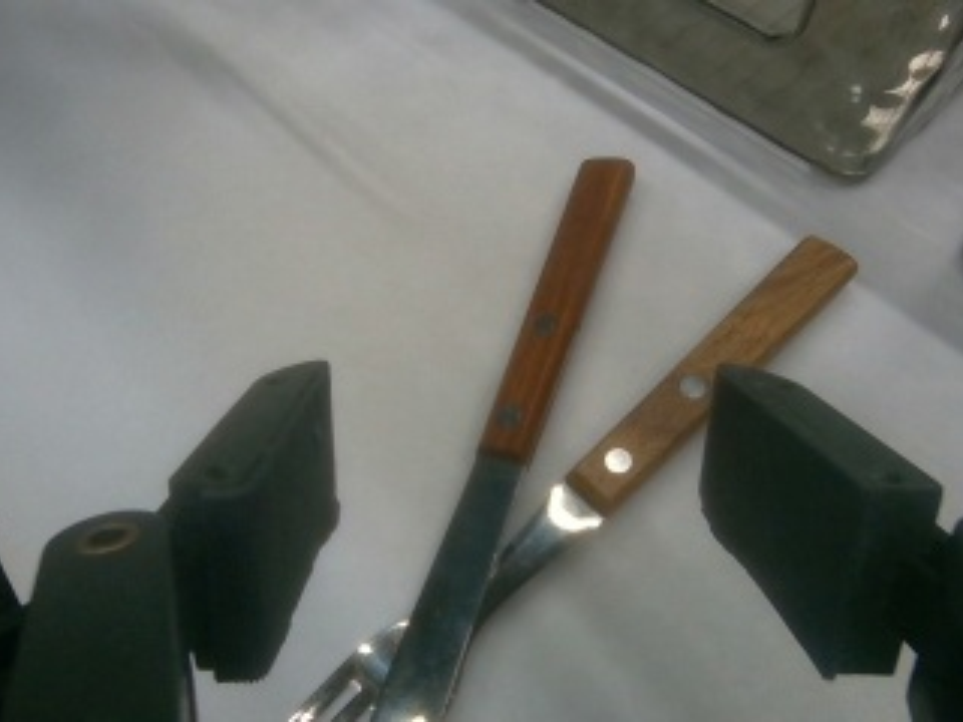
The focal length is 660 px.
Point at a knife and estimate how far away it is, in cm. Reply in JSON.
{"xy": [413, 693], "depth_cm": 13.5}
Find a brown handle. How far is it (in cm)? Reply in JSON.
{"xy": [814, 272], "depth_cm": 16.9}
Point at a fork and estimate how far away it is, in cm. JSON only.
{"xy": [786, 299], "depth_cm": 16.6}
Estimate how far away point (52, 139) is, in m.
0.23
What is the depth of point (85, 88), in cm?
24.4
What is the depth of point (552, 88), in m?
0.22
